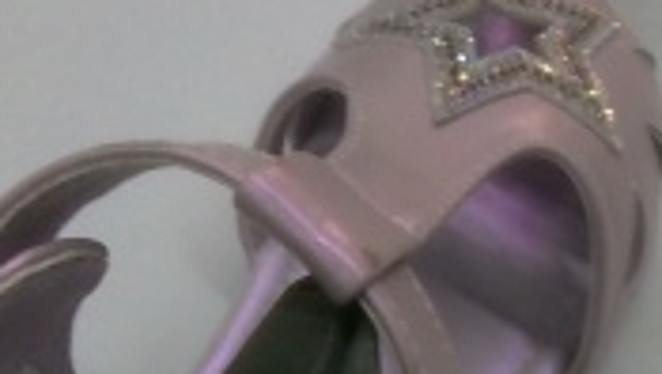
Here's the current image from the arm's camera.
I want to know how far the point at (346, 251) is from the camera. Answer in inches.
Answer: Roughly 3.3 in.
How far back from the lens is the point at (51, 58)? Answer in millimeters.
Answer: The point at (51, 58) sits about 203 mm away.
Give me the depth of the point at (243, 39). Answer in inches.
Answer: It's about 8.1 in away.
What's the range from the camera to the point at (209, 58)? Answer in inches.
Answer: Roughly 7.9 in.
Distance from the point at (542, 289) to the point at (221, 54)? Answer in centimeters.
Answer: ~9.8 cm
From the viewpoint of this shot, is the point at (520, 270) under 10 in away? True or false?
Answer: True
